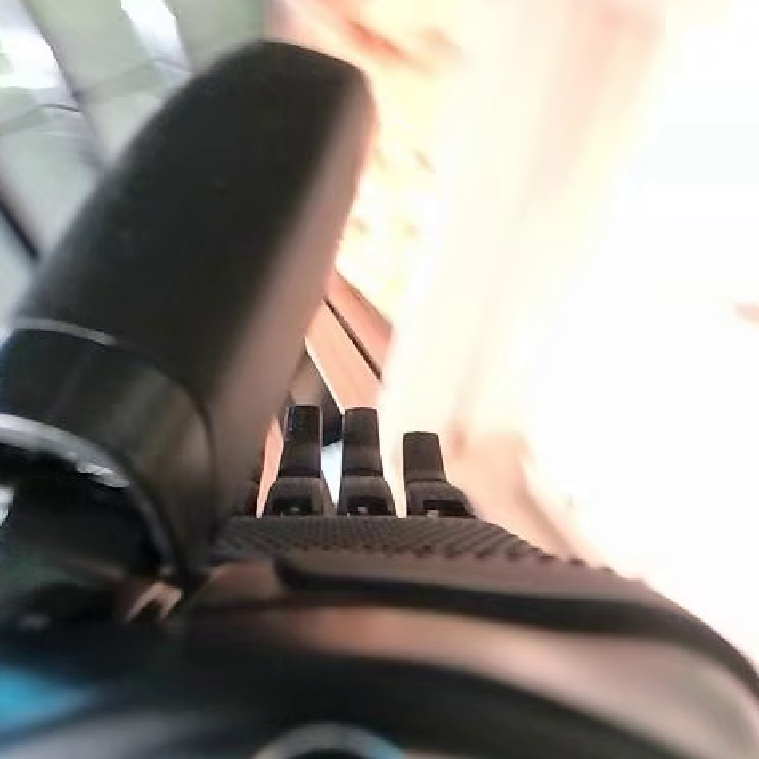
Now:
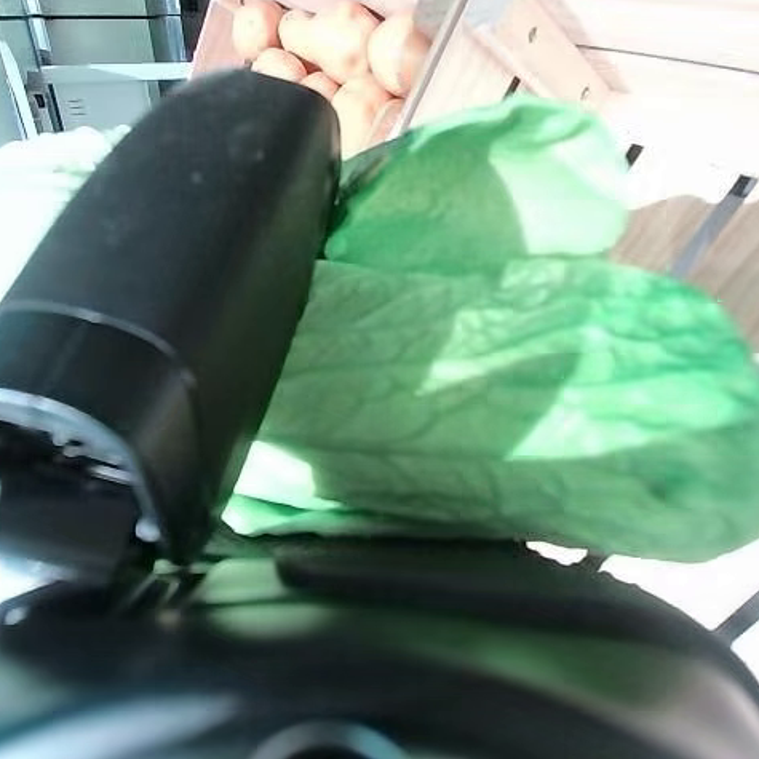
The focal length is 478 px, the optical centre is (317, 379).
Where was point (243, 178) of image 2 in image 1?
on the gripper
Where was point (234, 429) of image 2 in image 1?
on the gripper
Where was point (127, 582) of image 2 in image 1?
on the gripper
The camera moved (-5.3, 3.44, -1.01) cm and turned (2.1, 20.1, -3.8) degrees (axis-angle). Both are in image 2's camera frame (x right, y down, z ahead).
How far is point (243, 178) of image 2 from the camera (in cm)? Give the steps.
Same point in image 1: it moves with the camera, so can't triangulate
Estimated depth ~ 6.9 cm
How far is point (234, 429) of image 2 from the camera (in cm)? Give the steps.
Same point in image 1: it moves with the camera, so can't triangulate
Estimated depth ~ 6.2 cm
